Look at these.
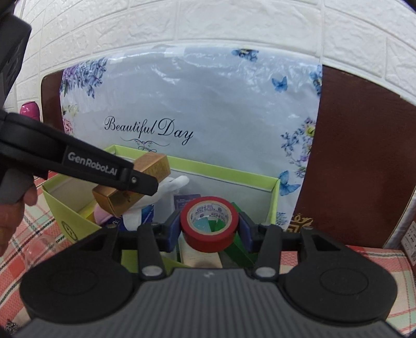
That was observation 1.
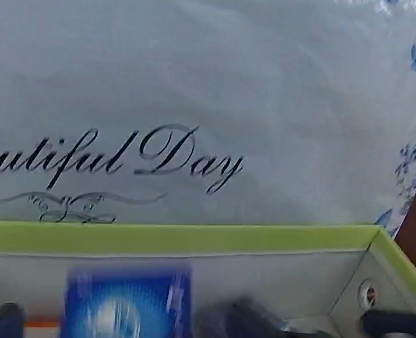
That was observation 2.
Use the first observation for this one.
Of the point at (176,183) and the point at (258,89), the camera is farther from the point at (176,183).
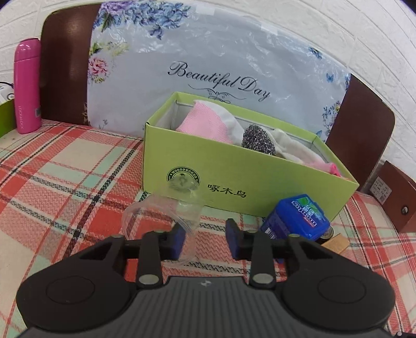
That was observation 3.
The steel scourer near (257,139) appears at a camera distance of 0.228 m.
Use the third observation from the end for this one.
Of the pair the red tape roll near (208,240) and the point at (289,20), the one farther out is the point at (289,20).
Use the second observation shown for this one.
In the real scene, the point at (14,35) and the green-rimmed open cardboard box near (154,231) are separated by 0.118 m, point to point.
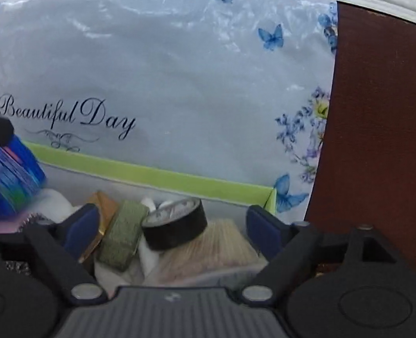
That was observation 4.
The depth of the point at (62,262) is 0.067 m.
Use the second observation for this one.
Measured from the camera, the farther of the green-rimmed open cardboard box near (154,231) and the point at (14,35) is the green-rimmed open cardboard box near (154,231).
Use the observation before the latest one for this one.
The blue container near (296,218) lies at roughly 0.173 m from the camera.
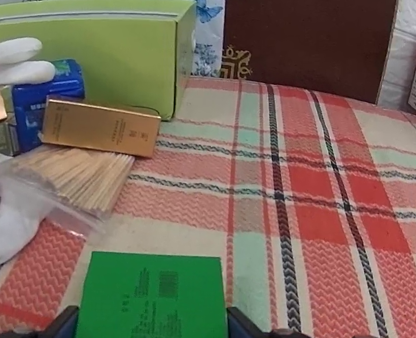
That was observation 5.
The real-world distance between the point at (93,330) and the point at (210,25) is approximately 0.388 m.
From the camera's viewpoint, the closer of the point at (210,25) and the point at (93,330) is the point at (93,330).
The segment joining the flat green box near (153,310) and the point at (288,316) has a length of 0.077 m.
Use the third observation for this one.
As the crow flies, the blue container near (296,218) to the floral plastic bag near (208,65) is 0.256 m.
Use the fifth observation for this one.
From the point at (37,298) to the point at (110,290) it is 0.054 m.
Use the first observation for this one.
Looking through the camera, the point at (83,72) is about 0.273 m away.
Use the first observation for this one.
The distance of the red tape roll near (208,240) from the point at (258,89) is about 0.175 m.
